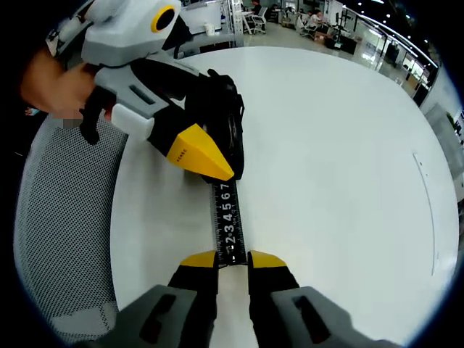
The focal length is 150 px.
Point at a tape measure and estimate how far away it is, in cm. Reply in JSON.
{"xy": [230, 249], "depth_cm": 11.5}
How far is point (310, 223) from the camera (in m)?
0.137
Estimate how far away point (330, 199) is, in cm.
14.5
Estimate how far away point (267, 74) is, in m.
0.255
